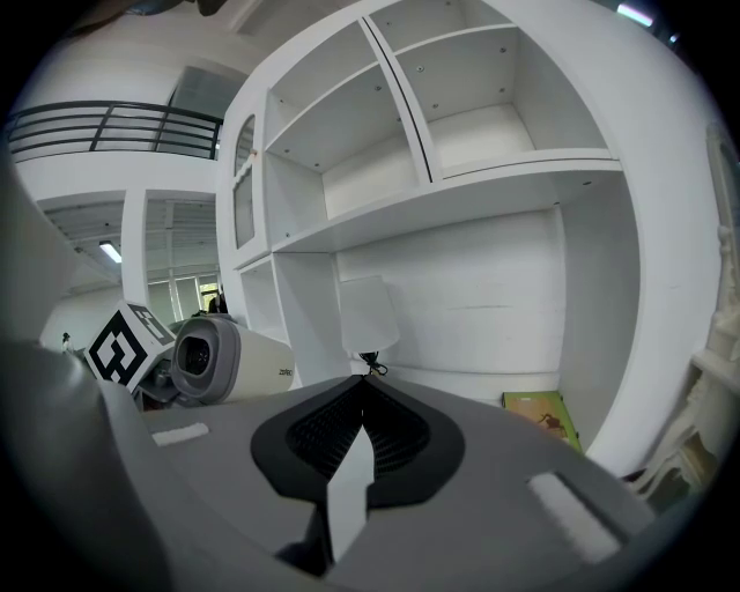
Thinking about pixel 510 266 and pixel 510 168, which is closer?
pixel 510 168

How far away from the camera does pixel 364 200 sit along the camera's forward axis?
20.25 inches

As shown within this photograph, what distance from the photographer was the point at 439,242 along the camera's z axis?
439 millimetres

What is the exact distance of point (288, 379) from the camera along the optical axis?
17.6 cm

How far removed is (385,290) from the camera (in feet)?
1.409

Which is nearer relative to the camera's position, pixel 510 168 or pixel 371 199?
pixel 510 168

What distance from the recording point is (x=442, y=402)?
72 mm

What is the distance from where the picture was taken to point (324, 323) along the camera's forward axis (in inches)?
21.92

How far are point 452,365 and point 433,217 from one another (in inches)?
16.18

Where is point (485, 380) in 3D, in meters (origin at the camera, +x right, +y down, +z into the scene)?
(0.327, 0.245, 0.407)

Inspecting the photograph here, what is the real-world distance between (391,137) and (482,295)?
1.738 feet

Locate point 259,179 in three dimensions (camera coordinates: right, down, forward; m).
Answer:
(-0.301, -0.316, 0.393)

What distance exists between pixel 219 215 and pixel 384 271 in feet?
6.133

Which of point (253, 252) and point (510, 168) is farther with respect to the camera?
point (253, 252)

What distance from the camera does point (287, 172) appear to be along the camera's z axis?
45.4 cm

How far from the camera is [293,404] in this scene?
7.1 cm

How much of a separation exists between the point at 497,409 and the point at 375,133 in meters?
0.626

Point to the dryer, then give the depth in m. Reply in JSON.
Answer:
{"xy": [226, 356], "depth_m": 0.100}
